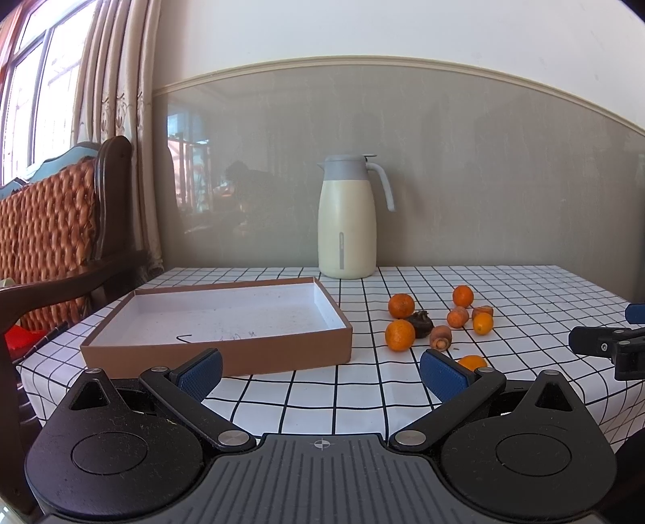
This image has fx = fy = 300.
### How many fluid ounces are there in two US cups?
Two US cups make 16 US fluid ounces.

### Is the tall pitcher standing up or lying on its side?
The pitcher is standing upright on the table.

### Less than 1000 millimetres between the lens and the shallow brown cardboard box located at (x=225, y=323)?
yep

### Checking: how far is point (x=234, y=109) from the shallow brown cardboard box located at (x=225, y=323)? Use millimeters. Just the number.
599

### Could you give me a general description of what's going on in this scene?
A robot gripper with blue-padded fingers faces a table covered in a white cloth with a black grid. On the table are a shallow brown box with a white interior, a cream and grey pitcher, and a loose group of orange fruits and brownish items. A tufted brown seat and a curtained window are off to the left.

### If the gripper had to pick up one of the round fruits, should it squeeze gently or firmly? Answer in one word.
Gently

